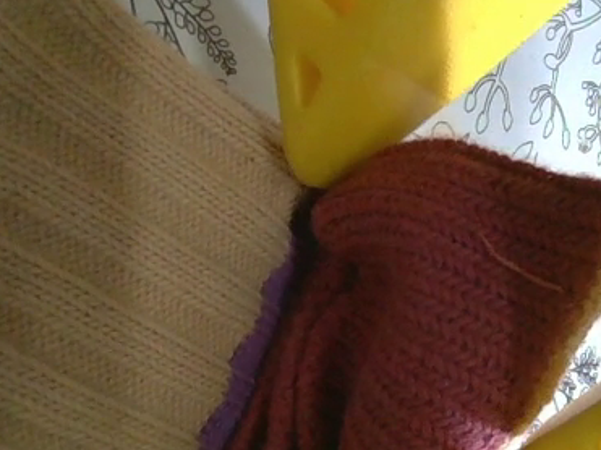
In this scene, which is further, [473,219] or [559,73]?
[559,73]

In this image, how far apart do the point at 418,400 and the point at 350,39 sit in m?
0.043

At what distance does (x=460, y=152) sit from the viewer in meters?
0.077

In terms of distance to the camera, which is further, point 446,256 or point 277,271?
point 277,271

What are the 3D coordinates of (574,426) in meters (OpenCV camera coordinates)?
(0.029, 0.021, 0.062)

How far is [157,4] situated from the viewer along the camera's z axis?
10.3cm

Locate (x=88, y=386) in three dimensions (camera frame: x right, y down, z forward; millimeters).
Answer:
(-26, 20, 79)

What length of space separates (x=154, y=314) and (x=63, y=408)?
1.5 cm

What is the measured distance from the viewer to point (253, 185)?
0.307 feet

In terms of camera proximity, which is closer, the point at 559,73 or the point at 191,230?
the point at 191,230

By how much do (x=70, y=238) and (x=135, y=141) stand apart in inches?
0.60

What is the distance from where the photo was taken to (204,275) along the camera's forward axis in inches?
3.48

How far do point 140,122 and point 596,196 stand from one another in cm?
5.8

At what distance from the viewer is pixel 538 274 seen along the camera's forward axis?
7.0cm

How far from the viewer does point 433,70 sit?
0.275 feet

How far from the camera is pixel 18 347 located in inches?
2.98

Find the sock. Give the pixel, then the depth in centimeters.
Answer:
(31, 373), 7.6 centimeters

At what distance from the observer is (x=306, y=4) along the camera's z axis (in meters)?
0.080
